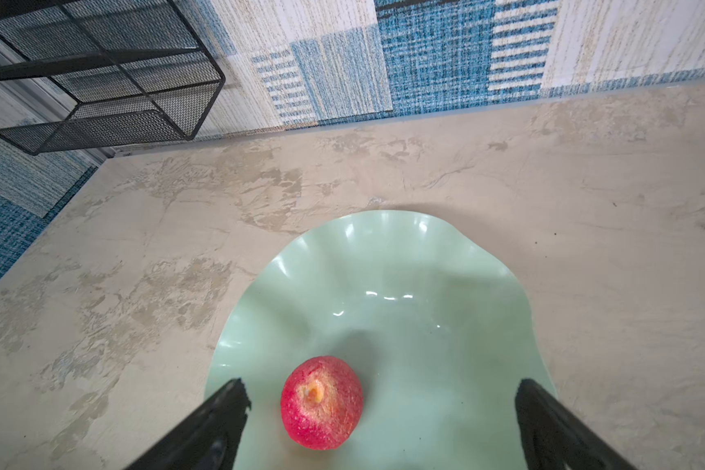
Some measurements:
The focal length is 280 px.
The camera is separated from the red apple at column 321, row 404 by 7.1 in.
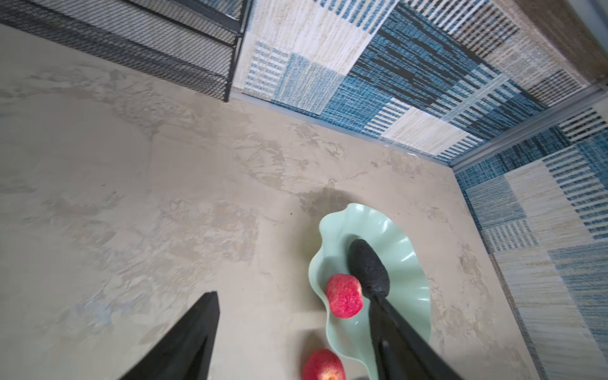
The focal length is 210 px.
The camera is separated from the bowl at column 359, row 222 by 15.1 in.
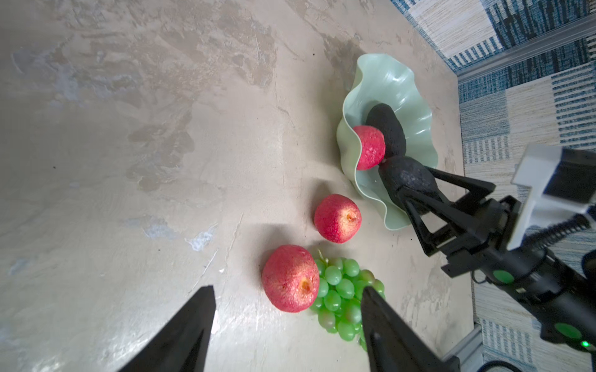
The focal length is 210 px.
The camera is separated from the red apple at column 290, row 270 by 7.3 in.
